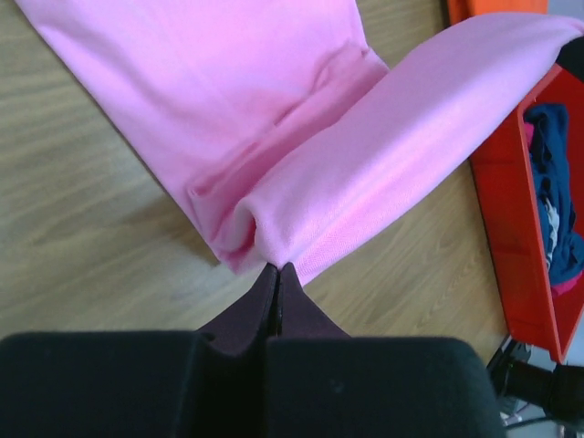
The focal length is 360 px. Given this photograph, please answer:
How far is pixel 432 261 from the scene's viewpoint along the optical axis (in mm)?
456

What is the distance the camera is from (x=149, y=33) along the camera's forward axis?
0.228 meters

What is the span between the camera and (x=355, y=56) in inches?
13.03

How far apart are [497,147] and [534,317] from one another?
0.946 ft

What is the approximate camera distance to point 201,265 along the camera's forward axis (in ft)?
0.856

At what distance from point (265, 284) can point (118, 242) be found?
0.499 feet

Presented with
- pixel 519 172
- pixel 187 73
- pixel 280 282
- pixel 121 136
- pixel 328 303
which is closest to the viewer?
pixel 280 282

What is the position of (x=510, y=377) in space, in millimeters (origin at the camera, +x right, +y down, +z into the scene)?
(358, 255, 586)

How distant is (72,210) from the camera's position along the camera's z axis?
8.20 inches

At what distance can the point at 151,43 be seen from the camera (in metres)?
0.229

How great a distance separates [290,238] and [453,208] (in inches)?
15.63

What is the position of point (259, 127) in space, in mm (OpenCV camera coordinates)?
(-27, -75, 281)

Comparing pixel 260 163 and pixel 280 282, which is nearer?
pixel 280 282

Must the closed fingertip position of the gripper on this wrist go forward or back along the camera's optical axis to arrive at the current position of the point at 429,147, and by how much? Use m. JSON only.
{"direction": "forward", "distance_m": 0.041}

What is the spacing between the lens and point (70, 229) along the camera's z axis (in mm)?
208

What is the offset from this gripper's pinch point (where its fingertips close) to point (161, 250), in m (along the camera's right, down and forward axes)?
(-0.084, 0.000, 0.094)

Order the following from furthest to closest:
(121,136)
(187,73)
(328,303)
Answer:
(328,303)
(187,73)
(121,136)

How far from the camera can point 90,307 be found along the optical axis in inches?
8.56

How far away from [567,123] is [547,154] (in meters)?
0.082

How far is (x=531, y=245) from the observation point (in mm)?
486

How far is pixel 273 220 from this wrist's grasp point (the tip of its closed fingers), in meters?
0.021

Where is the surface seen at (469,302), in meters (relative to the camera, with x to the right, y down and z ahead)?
(0.260, 0.117, 0.526)

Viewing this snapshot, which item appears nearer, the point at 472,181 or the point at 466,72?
the point at 466,72

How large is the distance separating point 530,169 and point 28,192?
1.663 feet

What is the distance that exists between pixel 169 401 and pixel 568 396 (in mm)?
677

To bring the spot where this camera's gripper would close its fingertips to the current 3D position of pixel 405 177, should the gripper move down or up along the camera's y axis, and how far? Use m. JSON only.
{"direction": "up", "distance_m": 0.042}

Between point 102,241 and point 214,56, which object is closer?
point 102,241
